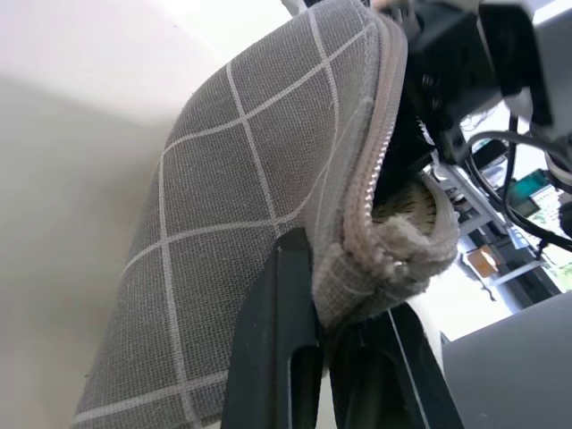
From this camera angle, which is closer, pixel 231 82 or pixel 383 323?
pixel 383 323

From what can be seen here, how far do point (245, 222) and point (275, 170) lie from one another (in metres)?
0.021

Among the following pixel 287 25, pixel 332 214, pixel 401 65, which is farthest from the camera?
pixel 287 25

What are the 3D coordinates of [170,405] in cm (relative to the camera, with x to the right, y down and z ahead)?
(-2.5, 4.1, 7.6)

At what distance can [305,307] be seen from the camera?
0.062 metres

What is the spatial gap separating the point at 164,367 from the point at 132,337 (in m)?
0.013

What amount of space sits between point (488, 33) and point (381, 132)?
0.106m

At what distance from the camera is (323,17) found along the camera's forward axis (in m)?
0.125

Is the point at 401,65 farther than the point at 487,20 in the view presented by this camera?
No

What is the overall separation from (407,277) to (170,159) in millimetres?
101

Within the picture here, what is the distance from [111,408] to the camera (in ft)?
0.262

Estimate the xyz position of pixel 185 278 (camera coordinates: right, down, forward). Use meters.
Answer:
(-0.027, 0.017, 0.094)

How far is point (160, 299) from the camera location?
0.299ft

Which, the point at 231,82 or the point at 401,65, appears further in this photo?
the point at 231,82

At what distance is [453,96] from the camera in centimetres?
14.5

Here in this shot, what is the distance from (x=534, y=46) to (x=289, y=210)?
0.383ft

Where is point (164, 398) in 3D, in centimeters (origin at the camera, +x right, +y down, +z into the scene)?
(-2.7, 4.0, 7.7)

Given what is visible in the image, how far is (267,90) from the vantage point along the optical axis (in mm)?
128

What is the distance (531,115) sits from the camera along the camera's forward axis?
150mm

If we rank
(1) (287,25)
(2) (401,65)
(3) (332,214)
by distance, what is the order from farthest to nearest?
(1) (287,25)
(2) (401,65)
(3) (332,214)

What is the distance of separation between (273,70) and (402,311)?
10.0cm

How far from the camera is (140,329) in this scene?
87 mm

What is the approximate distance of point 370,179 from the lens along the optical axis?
0.065m
